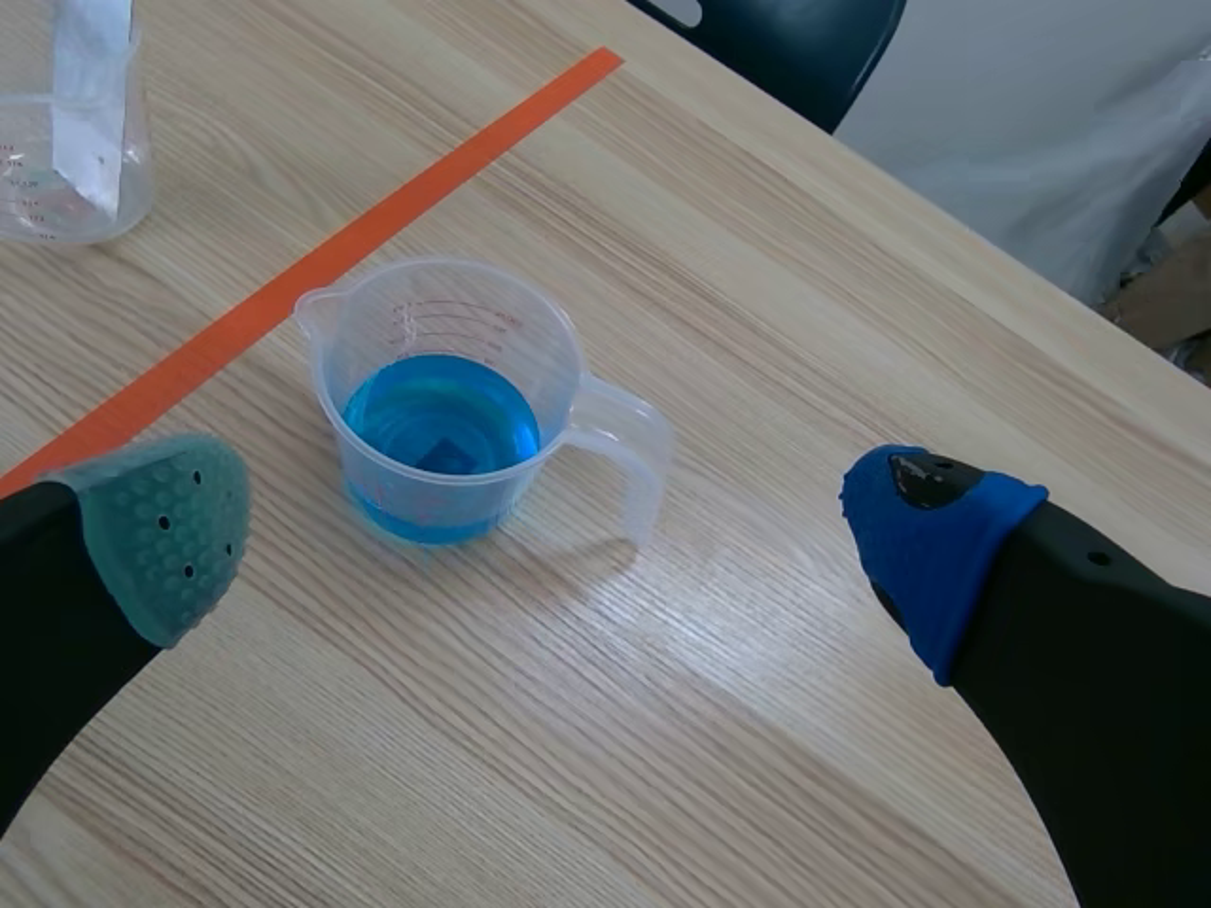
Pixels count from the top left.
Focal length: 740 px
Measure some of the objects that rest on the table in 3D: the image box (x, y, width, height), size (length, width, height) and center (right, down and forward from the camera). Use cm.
1. clear plastic measuring cup: [295, 259, 379, 286], [13.1, 8.9, 8.4], [-4.5, -1.3, 29.6] cm

